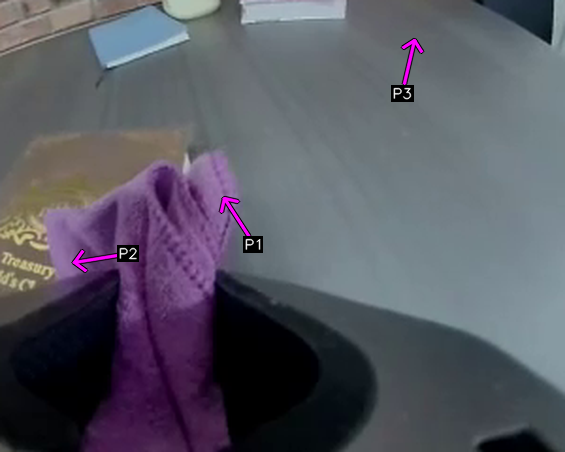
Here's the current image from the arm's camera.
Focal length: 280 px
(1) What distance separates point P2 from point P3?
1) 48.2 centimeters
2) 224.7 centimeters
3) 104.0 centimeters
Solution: 1
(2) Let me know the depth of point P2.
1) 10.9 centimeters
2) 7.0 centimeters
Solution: 1
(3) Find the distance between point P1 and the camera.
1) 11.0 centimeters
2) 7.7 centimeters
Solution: 1
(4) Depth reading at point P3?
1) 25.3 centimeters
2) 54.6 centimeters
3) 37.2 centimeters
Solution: 3
